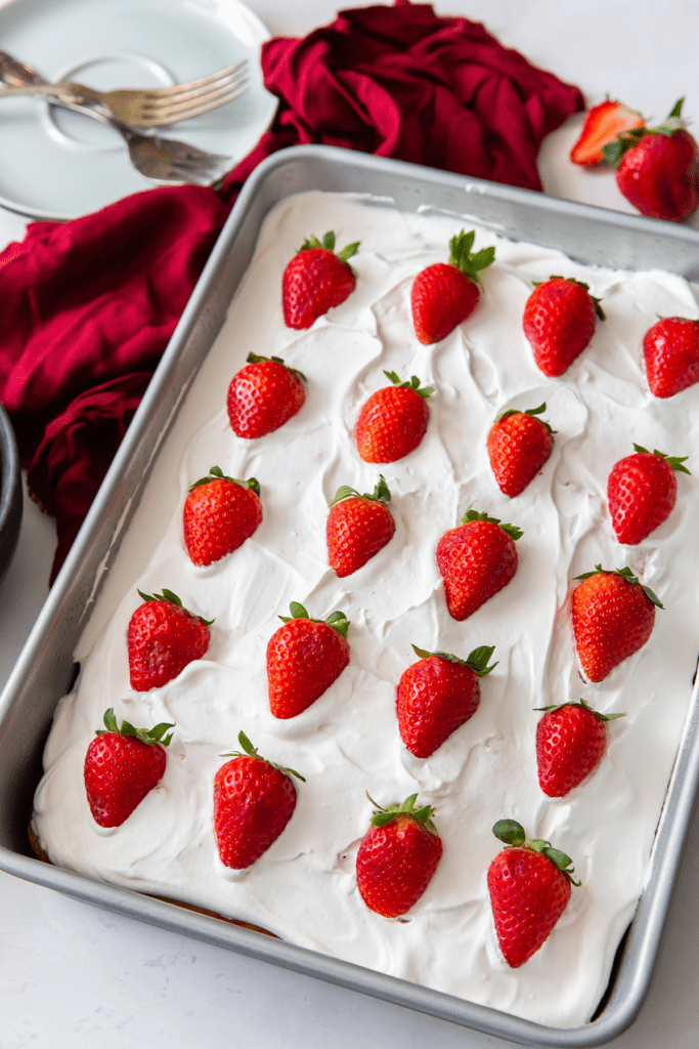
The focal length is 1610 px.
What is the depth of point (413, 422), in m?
0.70
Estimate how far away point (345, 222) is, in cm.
76.1
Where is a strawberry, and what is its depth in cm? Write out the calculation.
Location: (526, 890)
Edge pixels: (523, 828), (523, 964)
Size in pixels = 964 - 828 = 136 px
Real size ~ 5.2 cm
Distance = focal length * real size / size in pixels = 1610 * 5.2 / 136 = 61.6 cm
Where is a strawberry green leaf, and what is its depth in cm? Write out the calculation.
Location: (580, 705)
Edge pixels: (534, 707), (624, 716)
Size in pixels = sqrt((624 - 534)**2 + (716 - 707)**2) = 90 px
Real size ~ 3.6 cm
Distance = focal length * real size / size in pixels = 1610 * 3.6 / 90 = 64.4 cm
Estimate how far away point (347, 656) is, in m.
0.65
